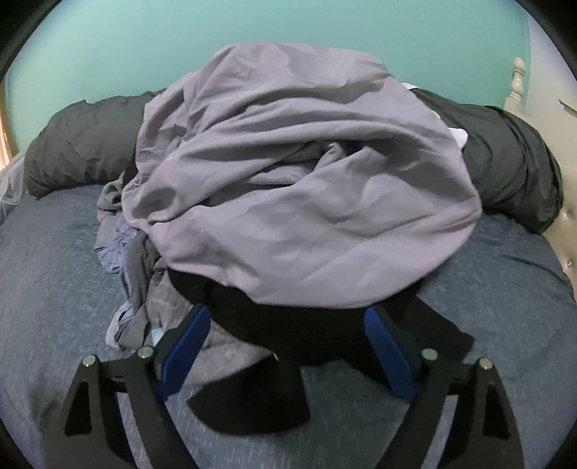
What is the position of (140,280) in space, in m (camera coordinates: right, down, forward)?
(-0.157, 0.035, 0.200)

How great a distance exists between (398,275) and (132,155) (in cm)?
47.3

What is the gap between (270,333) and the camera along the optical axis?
0.192m

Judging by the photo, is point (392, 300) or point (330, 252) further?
point (392, 300)

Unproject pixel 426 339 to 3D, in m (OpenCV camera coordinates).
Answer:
(0.142, 0.093, 0.179)

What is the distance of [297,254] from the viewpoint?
0.155 meters

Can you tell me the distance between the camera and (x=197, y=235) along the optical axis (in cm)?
16.0

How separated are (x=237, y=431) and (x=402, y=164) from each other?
10.33 inches

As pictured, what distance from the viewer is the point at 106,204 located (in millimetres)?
296

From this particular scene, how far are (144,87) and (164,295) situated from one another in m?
0.766

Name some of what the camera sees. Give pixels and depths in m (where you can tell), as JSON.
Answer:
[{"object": "black garment", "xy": [274, 346], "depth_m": 0.189}, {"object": "dark grey rolled duvet", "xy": [516, 152]}, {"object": "big lilac-grey garment", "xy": [299, 188]}]

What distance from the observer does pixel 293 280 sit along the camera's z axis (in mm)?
154

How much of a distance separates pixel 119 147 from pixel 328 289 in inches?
19.16

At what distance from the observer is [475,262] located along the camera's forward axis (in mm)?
276

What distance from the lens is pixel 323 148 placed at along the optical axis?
16.3 centimetres

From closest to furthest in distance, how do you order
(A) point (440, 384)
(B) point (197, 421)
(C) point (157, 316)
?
(A) point (440, 384) → (B) point (197, 421) → (C) point (157, 316)

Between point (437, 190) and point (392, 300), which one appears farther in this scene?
point (392, 300)

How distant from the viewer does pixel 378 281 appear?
160mm
